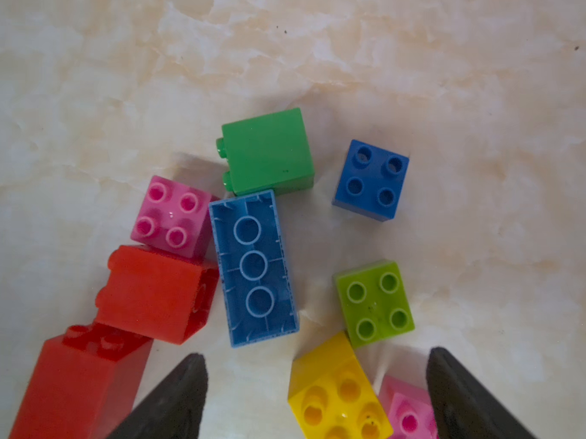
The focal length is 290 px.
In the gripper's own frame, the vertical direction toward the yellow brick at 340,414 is down.
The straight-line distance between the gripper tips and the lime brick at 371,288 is 2.2 in.
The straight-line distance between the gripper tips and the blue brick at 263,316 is 1.9 in.
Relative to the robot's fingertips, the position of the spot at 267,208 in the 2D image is higher.
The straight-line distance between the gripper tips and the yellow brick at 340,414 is 1.5 in.
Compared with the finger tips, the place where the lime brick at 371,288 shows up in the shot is higher.
